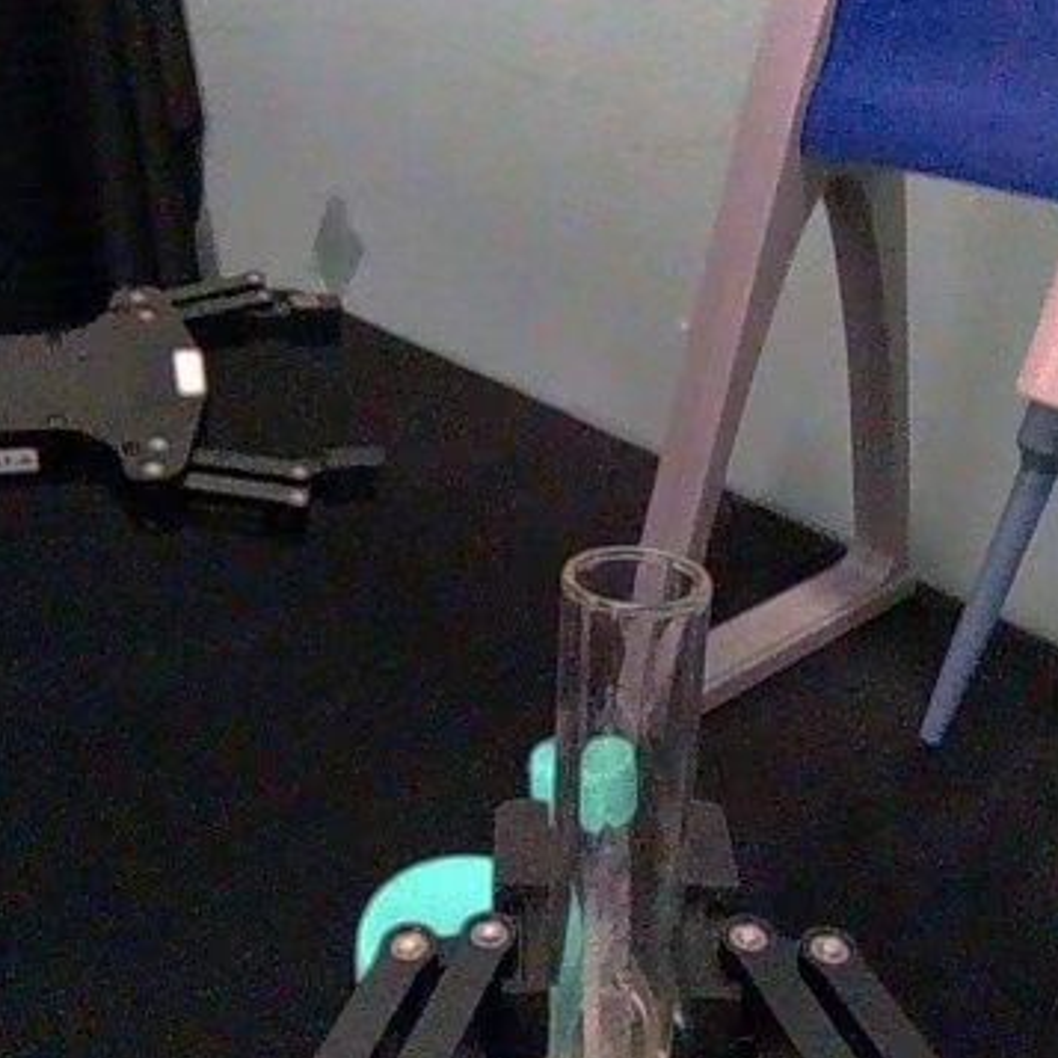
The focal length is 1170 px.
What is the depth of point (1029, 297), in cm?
44.8
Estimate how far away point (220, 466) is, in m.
0.35
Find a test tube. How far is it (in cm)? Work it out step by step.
Location: (632, 641)
Opposite edges: (555, 805), (682, 815)
Span in the image = √((682 - 555)² + (815 - 805)²) = 127 px
Actual span ≈ 1.5 cm
Distance from the camera = focal length · actual span / span in the image = 1170 · 1.5 / 127 = 13.8 cm
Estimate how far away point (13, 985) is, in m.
0.32
